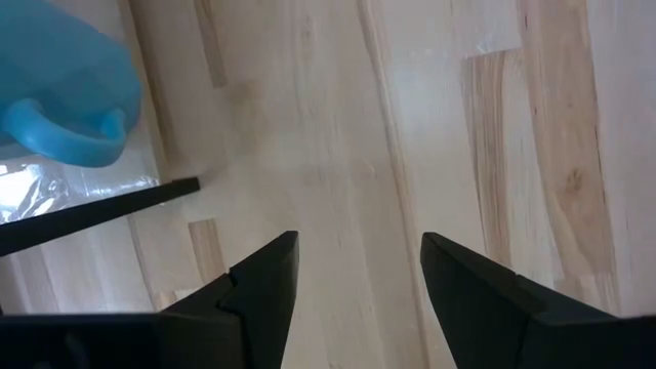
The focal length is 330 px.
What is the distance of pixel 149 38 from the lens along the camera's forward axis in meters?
0.24

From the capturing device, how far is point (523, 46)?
8.78 inches

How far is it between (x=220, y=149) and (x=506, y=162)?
208 millimetres

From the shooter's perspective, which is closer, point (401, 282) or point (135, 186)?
point (135, 186)

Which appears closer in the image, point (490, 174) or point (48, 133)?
point (48, 133)

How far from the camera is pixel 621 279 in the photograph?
23.5cm

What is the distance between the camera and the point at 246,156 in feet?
0.82

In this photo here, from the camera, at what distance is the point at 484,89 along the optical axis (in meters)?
0.23

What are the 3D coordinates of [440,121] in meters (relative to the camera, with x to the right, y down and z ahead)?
(0.077, -0.047, 0.234)

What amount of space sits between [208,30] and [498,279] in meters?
0.25

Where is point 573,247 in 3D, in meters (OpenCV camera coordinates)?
(0.174, 0.043, 0.235)

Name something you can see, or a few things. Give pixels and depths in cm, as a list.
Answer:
- blue mug (62, 93): 14.6 cm

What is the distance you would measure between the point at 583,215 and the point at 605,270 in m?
0.04

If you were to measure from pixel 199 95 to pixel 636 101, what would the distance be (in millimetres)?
305

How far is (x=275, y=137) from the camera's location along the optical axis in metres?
0.25

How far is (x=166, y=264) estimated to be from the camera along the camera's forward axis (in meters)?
0.27

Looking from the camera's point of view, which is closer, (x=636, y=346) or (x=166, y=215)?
(x=636, y=346)

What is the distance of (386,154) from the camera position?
24.0cm
